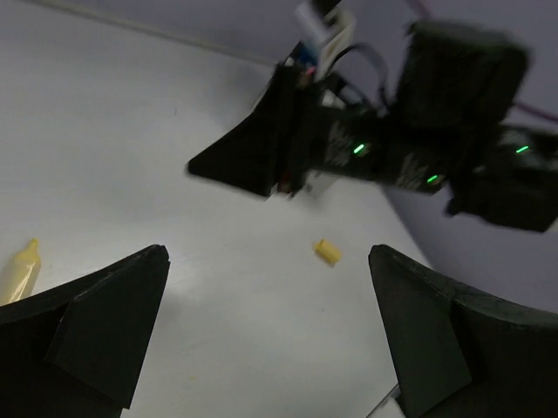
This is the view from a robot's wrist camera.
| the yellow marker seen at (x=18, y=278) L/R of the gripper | left |
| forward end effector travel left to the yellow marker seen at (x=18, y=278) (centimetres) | 5.5 |
